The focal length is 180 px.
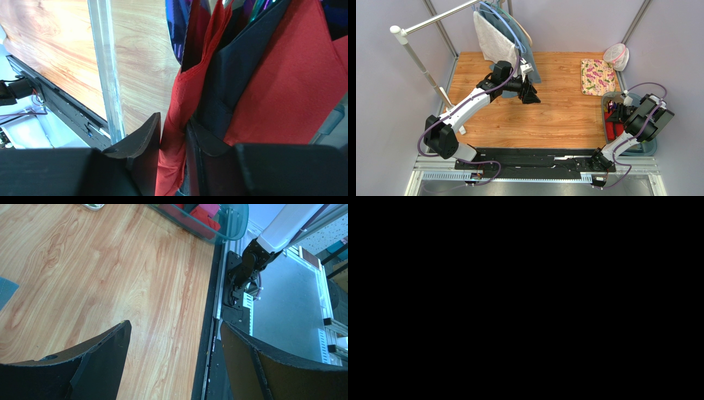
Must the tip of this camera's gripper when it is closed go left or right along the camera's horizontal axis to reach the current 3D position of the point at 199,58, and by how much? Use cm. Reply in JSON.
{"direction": "right", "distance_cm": 1.7}

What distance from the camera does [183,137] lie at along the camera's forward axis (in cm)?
12.2

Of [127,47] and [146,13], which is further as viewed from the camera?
[127,47]

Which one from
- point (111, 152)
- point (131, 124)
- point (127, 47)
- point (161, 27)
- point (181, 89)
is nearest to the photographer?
point (111, 152)

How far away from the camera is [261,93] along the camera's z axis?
107 millimetres

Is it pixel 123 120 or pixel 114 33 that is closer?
pixel 114 33

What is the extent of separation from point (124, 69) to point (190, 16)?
0.543 ft

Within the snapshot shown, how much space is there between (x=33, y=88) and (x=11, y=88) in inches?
2.33

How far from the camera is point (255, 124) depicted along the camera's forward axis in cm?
11.8

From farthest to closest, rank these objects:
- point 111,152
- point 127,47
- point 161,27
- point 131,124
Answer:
point 131,124
point 127,47
point 161,27
point 111,152

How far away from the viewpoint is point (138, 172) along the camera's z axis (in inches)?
2.55

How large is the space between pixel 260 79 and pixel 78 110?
0.458 m

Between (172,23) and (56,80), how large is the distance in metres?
0.473

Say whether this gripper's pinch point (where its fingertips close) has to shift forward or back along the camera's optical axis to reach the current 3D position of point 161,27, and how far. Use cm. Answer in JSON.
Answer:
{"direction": "forward", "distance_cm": 2.1}

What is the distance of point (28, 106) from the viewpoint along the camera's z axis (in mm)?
883

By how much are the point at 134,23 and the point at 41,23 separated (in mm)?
302

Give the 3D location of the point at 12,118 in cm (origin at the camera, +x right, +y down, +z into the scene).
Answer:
(-81.0, 10.7, 88.0)

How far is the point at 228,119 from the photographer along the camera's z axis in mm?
123

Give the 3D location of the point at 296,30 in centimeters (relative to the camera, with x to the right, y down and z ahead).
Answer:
(6.1, -3.3, 8.5)

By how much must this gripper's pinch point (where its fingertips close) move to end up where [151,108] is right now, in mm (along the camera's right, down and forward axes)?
(-27, -2, 87)

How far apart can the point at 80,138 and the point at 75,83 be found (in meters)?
0.229

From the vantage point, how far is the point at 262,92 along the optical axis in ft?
0.350

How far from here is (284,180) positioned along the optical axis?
0.099 ft

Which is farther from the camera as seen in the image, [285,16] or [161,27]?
[161,27]

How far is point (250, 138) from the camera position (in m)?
0.124

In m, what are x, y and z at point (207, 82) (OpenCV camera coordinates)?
(0.024, -0.010, 0.116)

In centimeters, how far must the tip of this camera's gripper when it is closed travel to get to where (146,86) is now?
8.6
